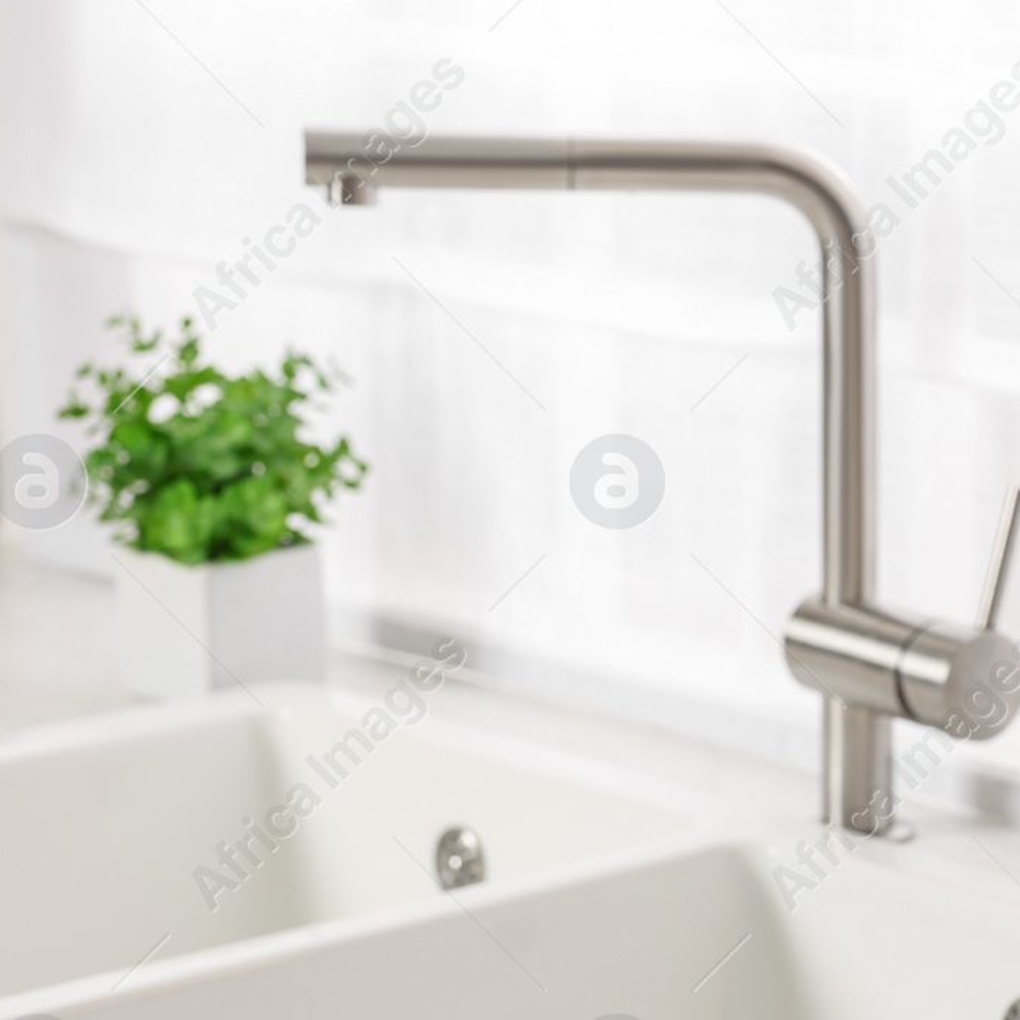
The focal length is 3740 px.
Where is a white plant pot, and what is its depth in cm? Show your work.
Pixel: (220, 622)
Edges: (120, 629), (328, 615)
Apparent span = sqrt((328 - 120)^2 + (629 - 615)^2) = 208 px
Real span: about 9.4 cm
Depth = focal length * real span / apparent span = 3740 * 9.4 / 208 = 169.0 cm
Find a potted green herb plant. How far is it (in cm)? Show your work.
Pixel: (212, 510)
Edges: (178, 325), (244, 683)
Apparent span = sqrt((244 - 178)^2 + (683 - 325)^2) = 364 px
Real span: about 16.5 cm
Depth = focal length * real span / apparent span = 3740 * 16.5 / 364 = 169.5 cm
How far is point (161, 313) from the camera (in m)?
1.954
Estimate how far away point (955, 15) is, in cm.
147.8
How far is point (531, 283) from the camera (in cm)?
171.1
